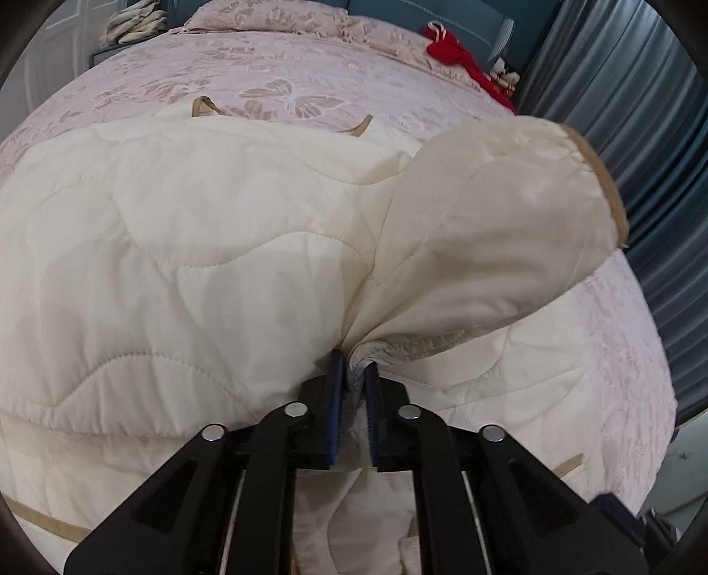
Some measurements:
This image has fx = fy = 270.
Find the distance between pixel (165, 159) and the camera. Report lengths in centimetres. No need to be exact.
12 centimetres, roughly.
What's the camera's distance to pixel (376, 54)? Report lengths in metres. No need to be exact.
0.75 metres, roughly.
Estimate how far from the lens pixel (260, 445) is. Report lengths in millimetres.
Its depth is about 62 millimetres.
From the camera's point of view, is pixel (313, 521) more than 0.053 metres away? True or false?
true
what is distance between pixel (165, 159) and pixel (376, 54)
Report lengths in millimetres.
Around 1046 millimetres.
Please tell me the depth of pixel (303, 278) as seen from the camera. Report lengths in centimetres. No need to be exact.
About 12 centimetres from the camera.
